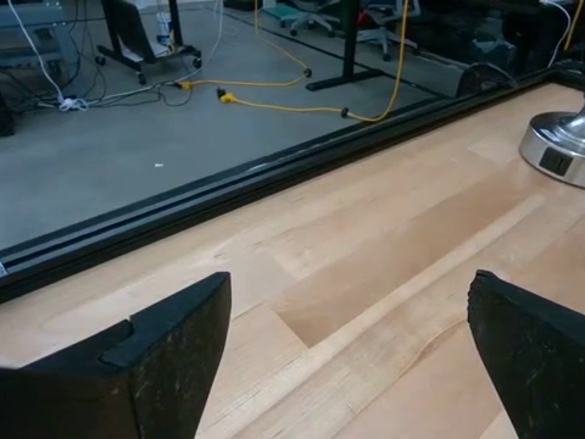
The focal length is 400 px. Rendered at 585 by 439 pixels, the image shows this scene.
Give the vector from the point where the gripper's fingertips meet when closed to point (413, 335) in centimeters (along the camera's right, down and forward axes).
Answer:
(6.2, 5.6, 14.3)

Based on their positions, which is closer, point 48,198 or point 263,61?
point 48,198

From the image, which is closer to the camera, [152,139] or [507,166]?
[507,166]

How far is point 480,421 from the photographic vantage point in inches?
8.18

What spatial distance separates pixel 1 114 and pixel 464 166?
238.3cm

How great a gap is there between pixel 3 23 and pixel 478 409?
8.433 feet

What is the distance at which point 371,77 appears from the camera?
299.7cm

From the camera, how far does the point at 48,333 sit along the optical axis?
252mm

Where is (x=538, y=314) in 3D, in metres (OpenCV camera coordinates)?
(0.049, 0.019, 0.075)

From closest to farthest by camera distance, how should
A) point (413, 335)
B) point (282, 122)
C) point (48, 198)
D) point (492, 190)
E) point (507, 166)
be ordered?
point (413, 335) → point (492, 190) → point (507, 166) → point (48, 198) → point (282, 122)

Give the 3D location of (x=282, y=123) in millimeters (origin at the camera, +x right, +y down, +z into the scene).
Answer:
(-58, -564, 2342)

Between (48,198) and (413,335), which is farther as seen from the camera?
(48,198)

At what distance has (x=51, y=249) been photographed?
28.8 centimetres

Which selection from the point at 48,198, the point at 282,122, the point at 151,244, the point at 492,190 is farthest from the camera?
the point at 282,122

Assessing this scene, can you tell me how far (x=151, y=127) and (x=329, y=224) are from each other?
2.15 metres

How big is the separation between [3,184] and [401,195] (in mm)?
1970

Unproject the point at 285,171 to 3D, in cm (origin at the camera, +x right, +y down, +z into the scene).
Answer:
(-0.6, -4.5, 37.3)

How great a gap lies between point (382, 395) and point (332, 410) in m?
0.03

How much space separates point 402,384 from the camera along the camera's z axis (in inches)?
8.85

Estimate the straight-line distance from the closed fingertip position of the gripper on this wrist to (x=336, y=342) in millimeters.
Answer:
151

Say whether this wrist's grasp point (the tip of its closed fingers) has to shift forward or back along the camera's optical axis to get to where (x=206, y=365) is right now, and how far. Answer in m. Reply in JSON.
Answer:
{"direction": "back", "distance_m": 0.020}

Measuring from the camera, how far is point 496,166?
0.42 meters

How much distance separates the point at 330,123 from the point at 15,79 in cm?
199.3

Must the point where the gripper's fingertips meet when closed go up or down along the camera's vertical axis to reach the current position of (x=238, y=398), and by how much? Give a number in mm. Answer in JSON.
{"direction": "down", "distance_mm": 79}

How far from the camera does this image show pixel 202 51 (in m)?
3.30

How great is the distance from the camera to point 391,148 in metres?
0.45

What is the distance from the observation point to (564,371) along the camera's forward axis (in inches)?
2.61
